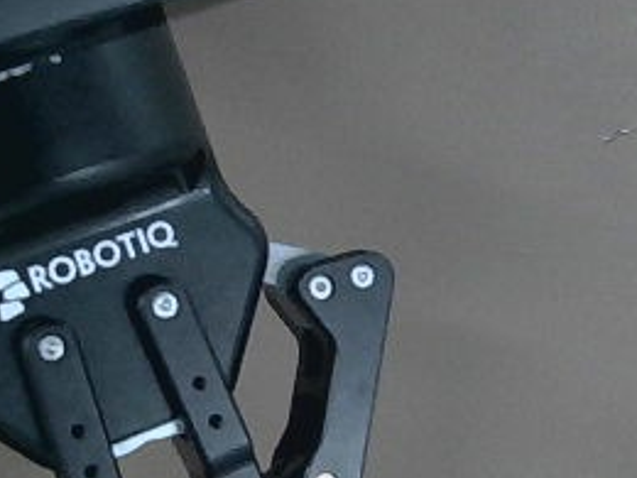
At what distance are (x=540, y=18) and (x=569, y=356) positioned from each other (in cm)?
16.8

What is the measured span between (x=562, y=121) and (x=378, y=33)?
0.092m

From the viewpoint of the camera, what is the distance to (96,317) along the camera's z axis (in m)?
0.215

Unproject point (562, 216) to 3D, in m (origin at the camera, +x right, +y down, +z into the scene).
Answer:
(0.105, -0.009, 0.503)

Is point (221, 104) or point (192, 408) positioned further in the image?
point (221, 104)

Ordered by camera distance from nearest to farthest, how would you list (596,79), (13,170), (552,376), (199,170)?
(13,170)
(199,170)
(552,376)
(596,79)

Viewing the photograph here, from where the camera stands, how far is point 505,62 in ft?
1.748

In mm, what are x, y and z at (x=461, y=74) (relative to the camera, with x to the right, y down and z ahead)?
(64, -73, 525)

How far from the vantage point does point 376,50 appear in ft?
1.707

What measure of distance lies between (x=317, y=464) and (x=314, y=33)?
31.7 centimetres

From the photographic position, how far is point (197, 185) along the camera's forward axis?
0.221 m

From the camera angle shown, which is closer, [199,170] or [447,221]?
[199,170]

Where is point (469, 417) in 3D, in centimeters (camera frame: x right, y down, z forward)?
(6.0, 7.1, 45.2)

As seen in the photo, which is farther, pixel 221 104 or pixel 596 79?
pixel 596 79

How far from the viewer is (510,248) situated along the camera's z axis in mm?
490

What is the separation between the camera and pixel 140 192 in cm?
21.6

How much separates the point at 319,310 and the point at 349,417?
0.023m

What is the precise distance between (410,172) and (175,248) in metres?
0.286

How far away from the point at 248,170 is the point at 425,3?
0.124 m

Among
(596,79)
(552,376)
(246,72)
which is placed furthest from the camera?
(596,79)

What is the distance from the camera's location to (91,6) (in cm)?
17.2

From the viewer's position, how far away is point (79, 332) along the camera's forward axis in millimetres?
213

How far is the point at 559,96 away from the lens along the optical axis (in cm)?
53.1
